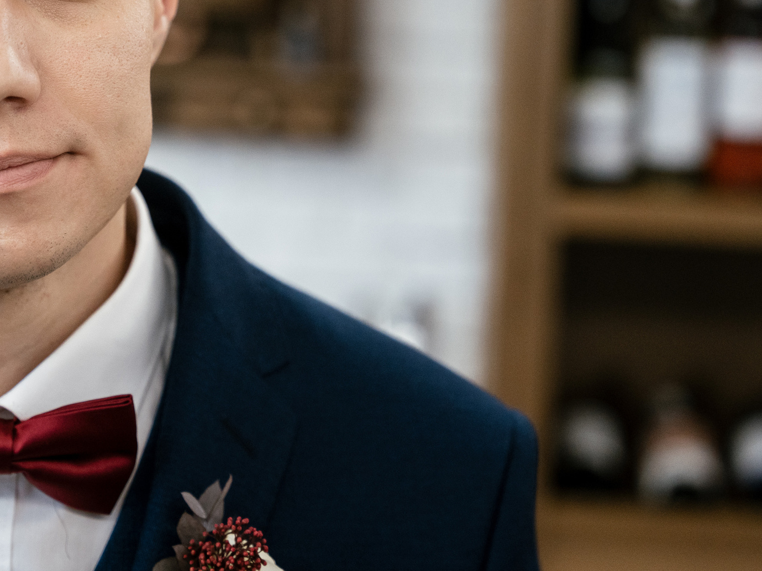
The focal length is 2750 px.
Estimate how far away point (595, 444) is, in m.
3.228
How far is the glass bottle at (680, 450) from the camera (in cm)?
324.7
